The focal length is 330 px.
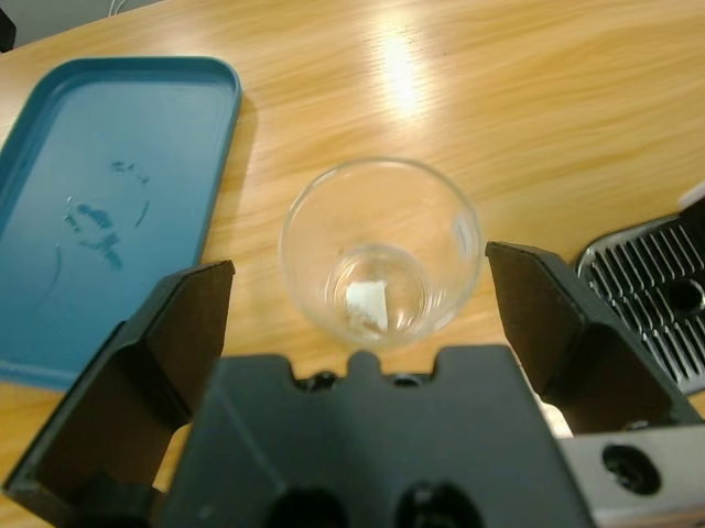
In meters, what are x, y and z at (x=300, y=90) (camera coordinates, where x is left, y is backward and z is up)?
(0.045, -0.244, 0.146)

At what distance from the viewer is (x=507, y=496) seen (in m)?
0.04

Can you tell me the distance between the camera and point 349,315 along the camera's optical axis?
0.19 metres

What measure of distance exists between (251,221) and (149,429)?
0.522ft

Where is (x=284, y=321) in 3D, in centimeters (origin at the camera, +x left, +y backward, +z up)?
(4.4, -19.2, -2.2)

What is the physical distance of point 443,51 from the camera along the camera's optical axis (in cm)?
24.8

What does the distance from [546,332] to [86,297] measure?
0.808ft

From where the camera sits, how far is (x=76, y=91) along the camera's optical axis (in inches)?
9.95

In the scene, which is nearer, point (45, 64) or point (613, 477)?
point (613, 477)

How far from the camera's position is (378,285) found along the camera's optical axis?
0.641 feet

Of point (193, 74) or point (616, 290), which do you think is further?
point (193, 74)

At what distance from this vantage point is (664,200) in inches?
8.01

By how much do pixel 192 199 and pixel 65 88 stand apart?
0.16m

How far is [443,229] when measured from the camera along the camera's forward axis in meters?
0.21

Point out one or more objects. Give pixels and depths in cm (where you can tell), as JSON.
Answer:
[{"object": "clear glass tumbler", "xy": [380, 253]}, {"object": "teal plastic tray", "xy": [105, 210], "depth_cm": 21.9}]

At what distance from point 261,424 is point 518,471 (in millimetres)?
35

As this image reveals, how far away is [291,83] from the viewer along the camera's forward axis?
24.7 centimetres

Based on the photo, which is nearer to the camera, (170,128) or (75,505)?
(75,505)
